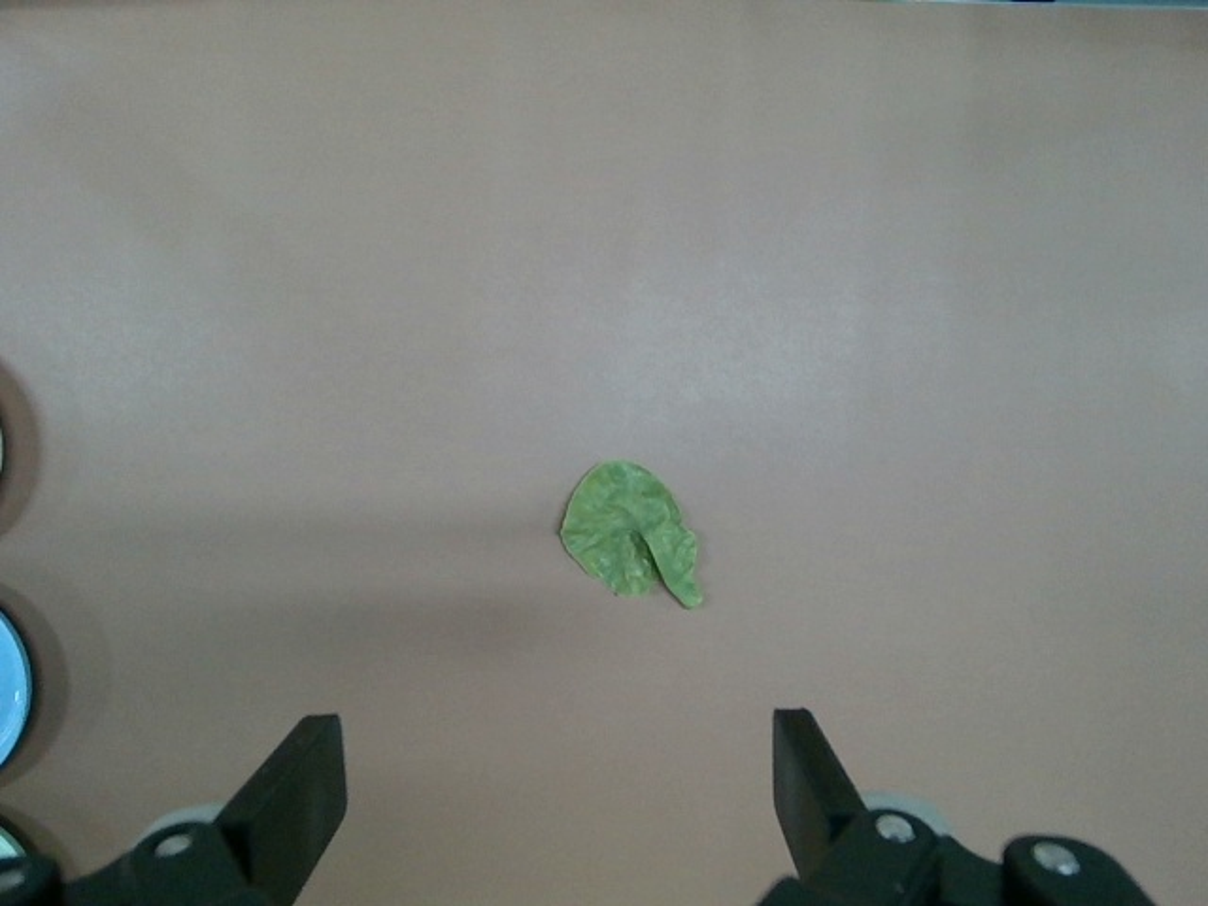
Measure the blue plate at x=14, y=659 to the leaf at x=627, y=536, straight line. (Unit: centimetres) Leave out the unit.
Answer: 53.1
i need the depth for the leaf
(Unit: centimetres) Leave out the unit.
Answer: 62.8
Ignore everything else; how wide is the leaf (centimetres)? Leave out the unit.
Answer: 9.0
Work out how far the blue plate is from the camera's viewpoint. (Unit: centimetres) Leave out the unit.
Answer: 61.4
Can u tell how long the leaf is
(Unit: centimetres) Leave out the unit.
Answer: 14.6
